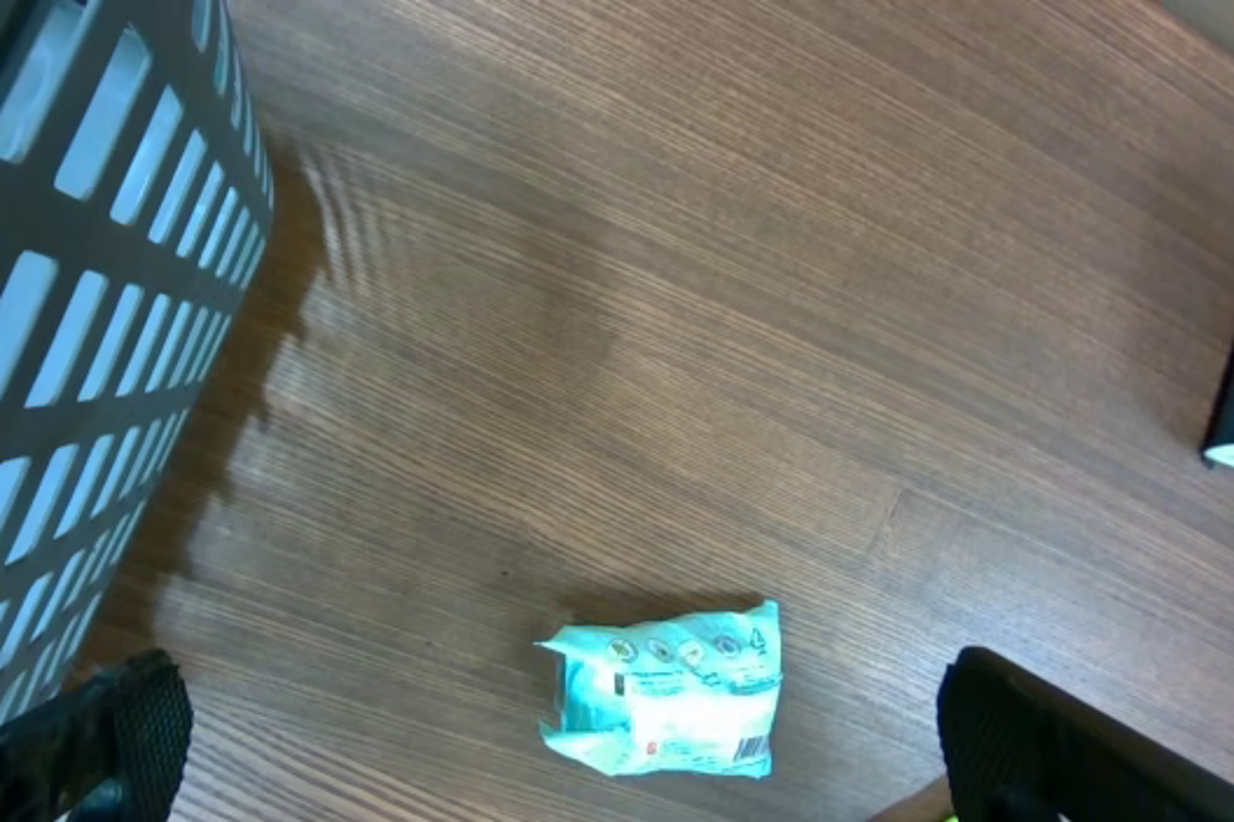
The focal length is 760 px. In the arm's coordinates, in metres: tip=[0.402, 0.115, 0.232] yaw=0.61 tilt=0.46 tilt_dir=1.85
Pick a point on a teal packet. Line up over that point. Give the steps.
Teal packet: pixel (667, 701)
Where the gripper would land: (476, 486)
Error right in the picture ≈ 0.077 m
Error up in the picture ≈ -0.085 m
Picture right, in the arm's axes = (cos(yaw), sin(yaw)) = (cos(0.61), sin(0.61)) = (0.820, 0.573)
Picture up, in the arm's axes = (-sin(yaw), cos(yaw)) = (-0.573, 0.820)
Move = error right * picture right + error up * picture up = 0.077 * (0.820, 0.573) + (-0.085) * (-0.573, 0.820) = (0.112, -0.026) m
New position = tip + move = (0.402, 0.115) + (0.112, -0.026) = (0.514, 0.089) m
Length of the move = sqrt(0.112^2 + (-0.026)^2) = 0.115 m
Lined up already (within 0.02 m)? 0.115 >= 0.02, so no
